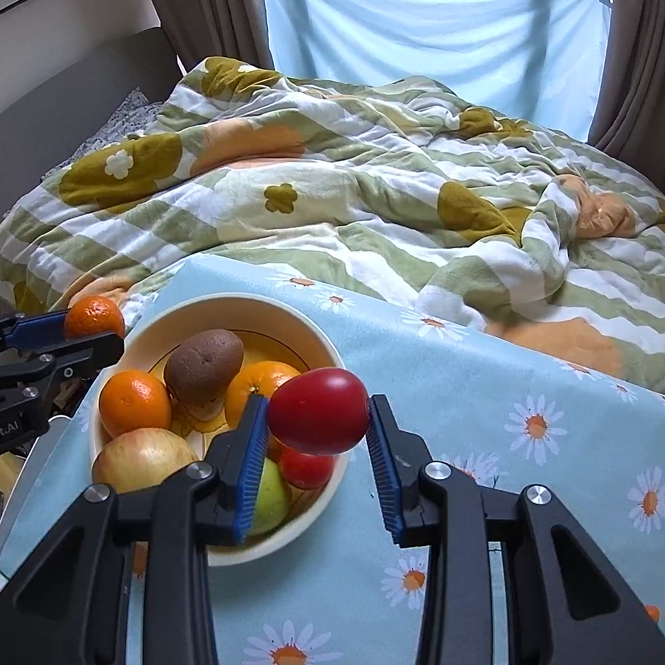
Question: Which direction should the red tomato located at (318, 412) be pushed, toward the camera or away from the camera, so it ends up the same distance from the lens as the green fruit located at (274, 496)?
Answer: away from the camera

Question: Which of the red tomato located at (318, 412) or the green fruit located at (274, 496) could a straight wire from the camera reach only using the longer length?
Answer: the green fruit

